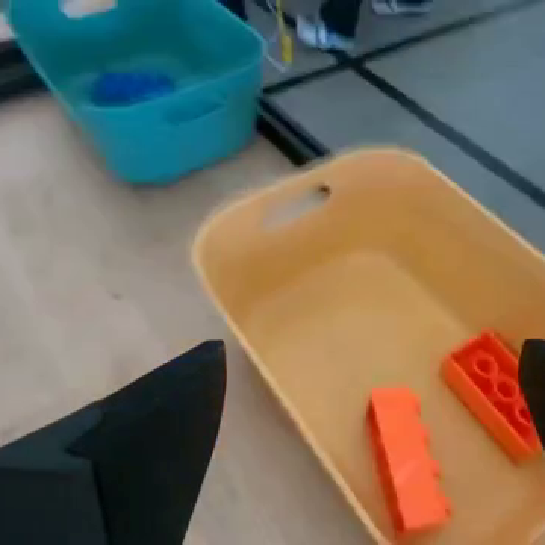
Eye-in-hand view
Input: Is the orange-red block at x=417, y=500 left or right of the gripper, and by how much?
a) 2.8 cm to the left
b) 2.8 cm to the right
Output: b
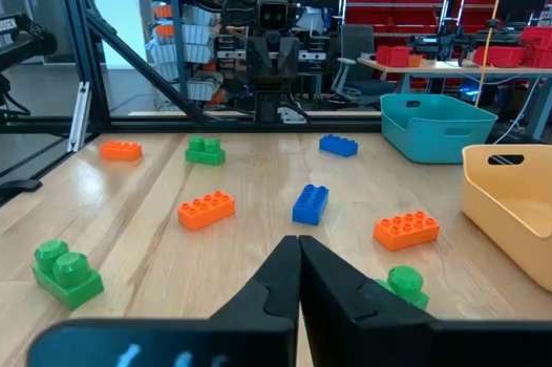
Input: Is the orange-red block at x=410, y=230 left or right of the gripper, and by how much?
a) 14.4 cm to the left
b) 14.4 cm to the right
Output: b
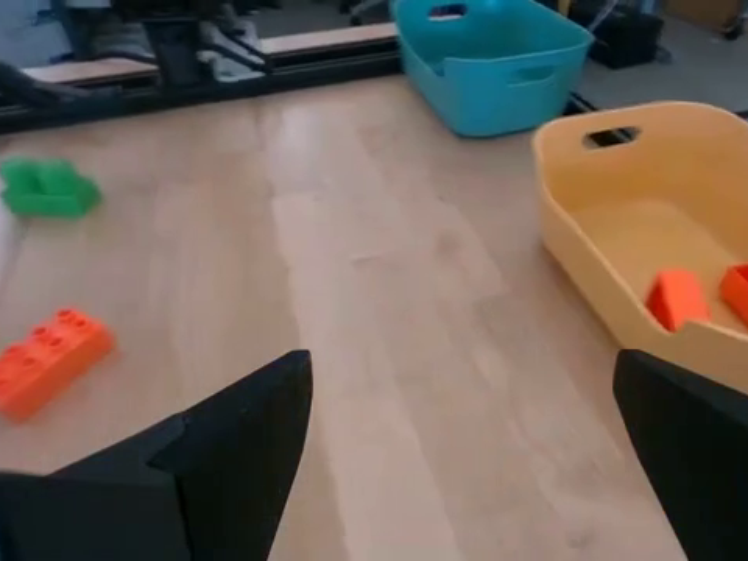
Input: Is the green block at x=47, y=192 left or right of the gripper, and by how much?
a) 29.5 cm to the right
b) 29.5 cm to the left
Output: b
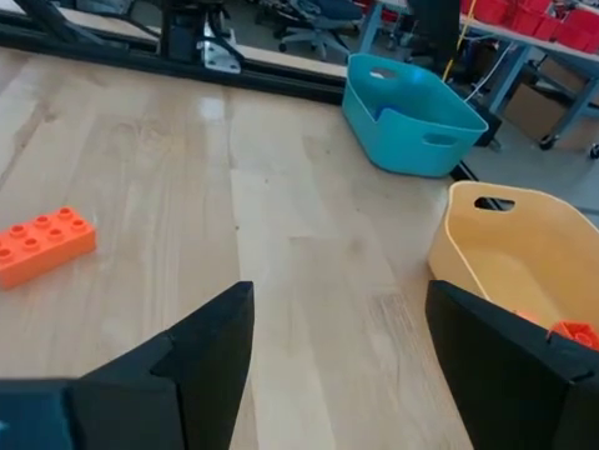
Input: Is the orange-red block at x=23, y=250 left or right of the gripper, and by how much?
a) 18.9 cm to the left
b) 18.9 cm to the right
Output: a
